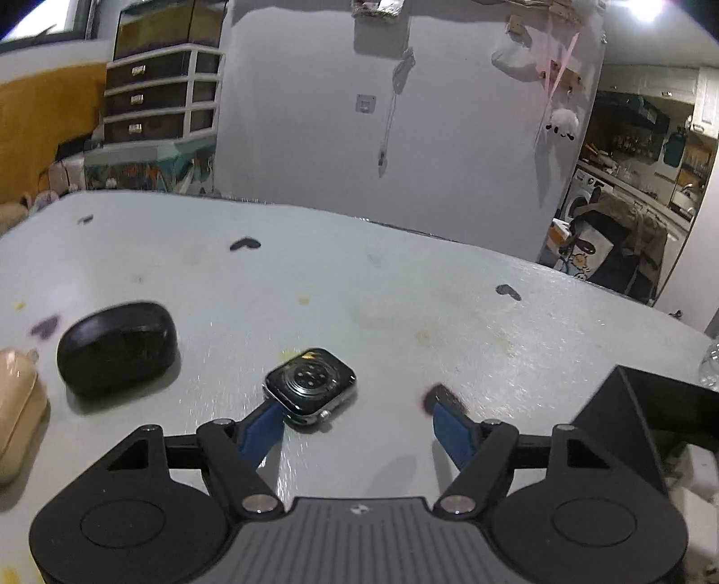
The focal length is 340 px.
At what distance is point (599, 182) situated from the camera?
189.7 cm

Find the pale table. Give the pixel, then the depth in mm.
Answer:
(382,306), 248 mm

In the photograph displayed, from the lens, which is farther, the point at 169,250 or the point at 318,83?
the point at 318,83

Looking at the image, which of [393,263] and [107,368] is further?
[393,263]

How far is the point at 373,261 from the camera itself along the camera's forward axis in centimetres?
29.7

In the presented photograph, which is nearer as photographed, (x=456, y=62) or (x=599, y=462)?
(x=599, y=462)

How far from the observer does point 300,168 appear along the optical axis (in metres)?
0.930

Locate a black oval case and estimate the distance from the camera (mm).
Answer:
(117,348), 140 mm

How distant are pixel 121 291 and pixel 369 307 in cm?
19.5

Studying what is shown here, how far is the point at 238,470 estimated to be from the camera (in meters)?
0.072

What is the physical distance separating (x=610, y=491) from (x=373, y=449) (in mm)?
116

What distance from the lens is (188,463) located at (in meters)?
0.087

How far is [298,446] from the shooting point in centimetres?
15.0

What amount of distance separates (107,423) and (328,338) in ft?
0.469

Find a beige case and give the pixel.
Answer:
[18, 404]

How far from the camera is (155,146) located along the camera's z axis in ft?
2.082

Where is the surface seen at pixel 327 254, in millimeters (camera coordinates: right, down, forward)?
(-28, -66, 296)

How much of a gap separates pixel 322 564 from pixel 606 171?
2970 mm

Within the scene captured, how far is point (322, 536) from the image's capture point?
0.052m

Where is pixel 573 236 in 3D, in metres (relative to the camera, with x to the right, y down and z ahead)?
(0.714, -0.306, 0.919)
